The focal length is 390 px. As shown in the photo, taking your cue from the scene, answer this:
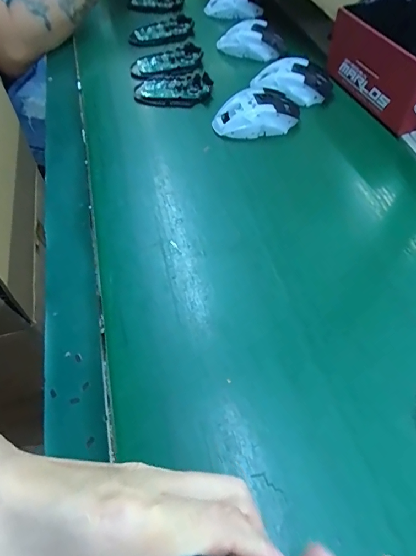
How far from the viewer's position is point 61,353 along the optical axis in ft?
1.152

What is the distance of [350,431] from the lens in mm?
309

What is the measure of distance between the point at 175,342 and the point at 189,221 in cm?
14.6

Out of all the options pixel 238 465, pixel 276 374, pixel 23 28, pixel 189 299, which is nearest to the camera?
pixel 238 465

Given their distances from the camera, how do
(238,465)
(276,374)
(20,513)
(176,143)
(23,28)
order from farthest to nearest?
(23,28), (176,143), (276,374), (238,465), (20,513)

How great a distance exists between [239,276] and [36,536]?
0.284m

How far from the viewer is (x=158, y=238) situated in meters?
0.420

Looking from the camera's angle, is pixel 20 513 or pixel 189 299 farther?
pixel 189 299

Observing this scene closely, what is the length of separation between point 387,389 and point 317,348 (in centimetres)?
6.4

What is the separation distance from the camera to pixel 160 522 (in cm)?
14.0

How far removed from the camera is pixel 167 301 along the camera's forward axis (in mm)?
374

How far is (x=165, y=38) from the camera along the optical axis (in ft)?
2.169

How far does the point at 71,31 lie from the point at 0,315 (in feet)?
1.706

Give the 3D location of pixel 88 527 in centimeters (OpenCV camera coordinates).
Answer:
(-4.1, 8.6, 13.8)

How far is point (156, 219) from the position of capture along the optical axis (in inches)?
17.11

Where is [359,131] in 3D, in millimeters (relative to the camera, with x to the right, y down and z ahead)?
(212, -205, 551)

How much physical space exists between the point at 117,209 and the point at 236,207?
138 millimetres

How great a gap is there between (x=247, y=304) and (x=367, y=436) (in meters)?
0.143

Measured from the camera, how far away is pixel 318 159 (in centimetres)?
55.0

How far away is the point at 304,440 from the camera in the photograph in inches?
11.99

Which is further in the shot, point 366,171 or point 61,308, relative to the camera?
point 366,171

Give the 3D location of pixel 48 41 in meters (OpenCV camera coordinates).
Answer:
(-0.272, -0.404, 0.657)
